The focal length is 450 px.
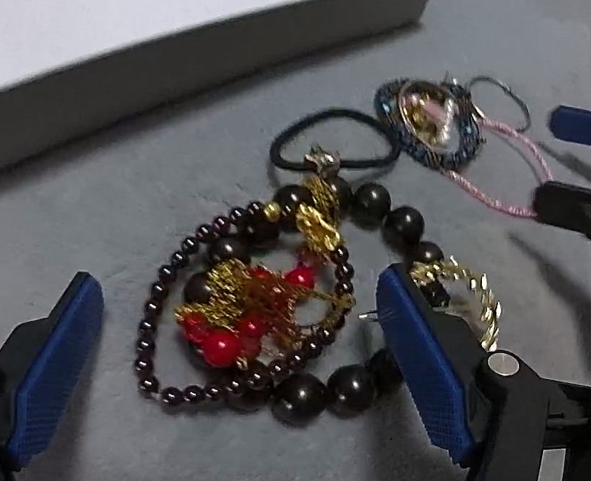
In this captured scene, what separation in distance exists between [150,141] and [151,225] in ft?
0.12

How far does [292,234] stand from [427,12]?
22.4cm

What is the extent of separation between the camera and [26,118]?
120mm

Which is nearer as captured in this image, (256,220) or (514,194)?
(256,220)

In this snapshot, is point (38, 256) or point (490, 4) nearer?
point (38, 256)

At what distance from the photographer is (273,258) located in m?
0.15

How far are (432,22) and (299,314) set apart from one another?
0.24m

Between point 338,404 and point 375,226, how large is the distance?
0.227 feet

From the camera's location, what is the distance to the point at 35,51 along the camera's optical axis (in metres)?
0.17

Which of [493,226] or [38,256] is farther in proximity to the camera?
[493,226]

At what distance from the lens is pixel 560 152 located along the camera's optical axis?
0.23m

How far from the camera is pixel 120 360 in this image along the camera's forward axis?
0.12 m

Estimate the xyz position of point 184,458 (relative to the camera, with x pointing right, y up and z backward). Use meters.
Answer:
(-0.027, -0.059, -0.107)

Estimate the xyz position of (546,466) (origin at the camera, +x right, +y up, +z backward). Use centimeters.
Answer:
(8.9, -8.3, -12.5)

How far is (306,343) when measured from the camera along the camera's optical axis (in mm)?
119

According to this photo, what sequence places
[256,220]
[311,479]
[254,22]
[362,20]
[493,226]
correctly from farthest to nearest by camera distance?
[362,20]
[493,226]
[254,22]
[256,220]
[311,479]

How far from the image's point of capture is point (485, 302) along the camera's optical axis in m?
0.15

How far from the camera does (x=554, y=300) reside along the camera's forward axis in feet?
0.55

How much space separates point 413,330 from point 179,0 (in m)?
0.20

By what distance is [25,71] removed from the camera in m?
0.16

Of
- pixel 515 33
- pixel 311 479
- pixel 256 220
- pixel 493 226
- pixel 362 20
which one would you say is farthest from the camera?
pixel 515 33

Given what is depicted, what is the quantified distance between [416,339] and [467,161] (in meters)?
0.13

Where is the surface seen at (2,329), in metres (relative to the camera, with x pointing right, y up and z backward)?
(-0.083, -0.030, -0.109)
